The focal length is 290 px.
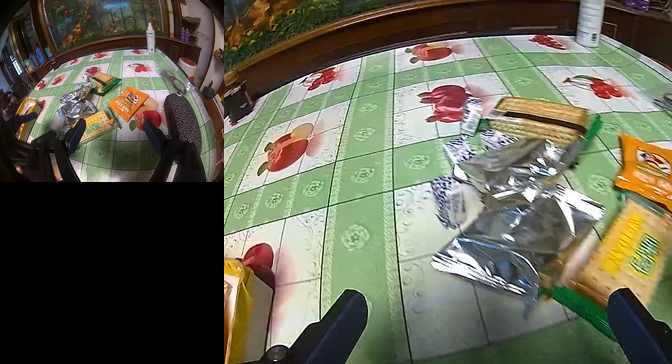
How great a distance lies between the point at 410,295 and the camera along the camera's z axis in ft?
0.55

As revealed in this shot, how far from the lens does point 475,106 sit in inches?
9.88

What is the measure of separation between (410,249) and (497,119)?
0.460 ft

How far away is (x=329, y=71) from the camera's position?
465mm

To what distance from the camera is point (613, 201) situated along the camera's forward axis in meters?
0.20

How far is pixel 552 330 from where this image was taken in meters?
0.14

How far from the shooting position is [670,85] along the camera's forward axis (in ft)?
0.95

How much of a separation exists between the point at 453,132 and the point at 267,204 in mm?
203

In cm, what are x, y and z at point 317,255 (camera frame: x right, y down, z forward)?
(-10.2, 5.3, 19.9)

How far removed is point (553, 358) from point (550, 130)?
17.7cm

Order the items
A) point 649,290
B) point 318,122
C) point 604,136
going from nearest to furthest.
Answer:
point 649,290, point 604,136, point 318,122

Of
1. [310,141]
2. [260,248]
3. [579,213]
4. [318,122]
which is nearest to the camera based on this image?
[579,213]

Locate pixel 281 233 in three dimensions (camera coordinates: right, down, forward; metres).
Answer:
(-0.149, 0.041, 0.219)

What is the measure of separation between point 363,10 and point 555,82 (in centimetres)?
98.5

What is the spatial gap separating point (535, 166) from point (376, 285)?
126 mm

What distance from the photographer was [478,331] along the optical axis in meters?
0.15

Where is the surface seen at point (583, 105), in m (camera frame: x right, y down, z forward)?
(0.155, -0.093, 0.298)

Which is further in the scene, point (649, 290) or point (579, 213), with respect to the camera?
point (579, 213)

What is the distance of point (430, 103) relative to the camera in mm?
329

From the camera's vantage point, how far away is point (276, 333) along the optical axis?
155 millimetres

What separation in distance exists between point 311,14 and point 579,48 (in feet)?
3.43

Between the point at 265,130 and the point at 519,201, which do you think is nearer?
the point at 519,201
